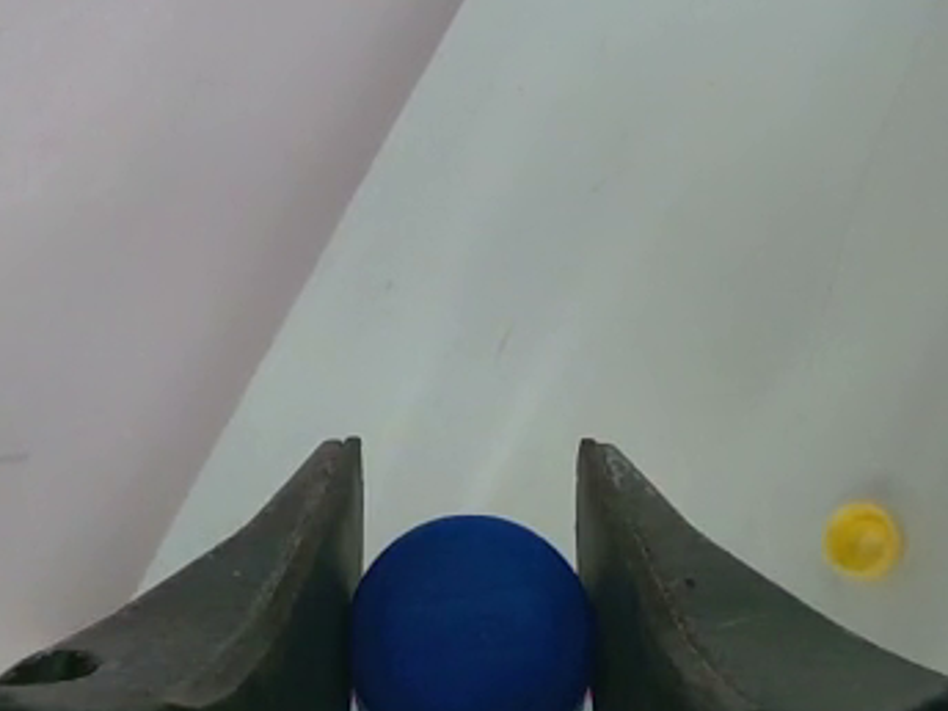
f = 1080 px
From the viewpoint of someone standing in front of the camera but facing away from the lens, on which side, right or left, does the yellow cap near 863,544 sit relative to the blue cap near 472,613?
Right.

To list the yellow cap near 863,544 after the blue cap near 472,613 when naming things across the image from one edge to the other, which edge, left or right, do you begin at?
Left.

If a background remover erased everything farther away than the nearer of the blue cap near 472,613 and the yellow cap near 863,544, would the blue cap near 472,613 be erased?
No.

